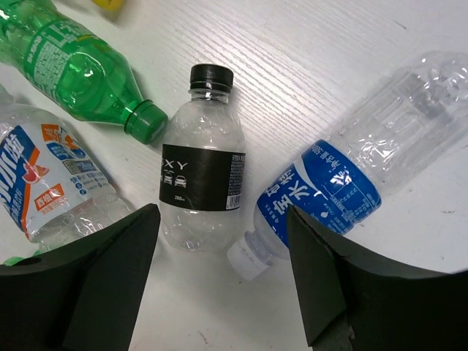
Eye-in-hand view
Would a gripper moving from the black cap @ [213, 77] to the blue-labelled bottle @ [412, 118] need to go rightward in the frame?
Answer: yes
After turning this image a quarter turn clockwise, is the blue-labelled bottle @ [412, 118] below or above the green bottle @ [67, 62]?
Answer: below
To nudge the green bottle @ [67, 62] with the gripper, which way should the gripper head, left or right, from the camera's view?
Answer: left
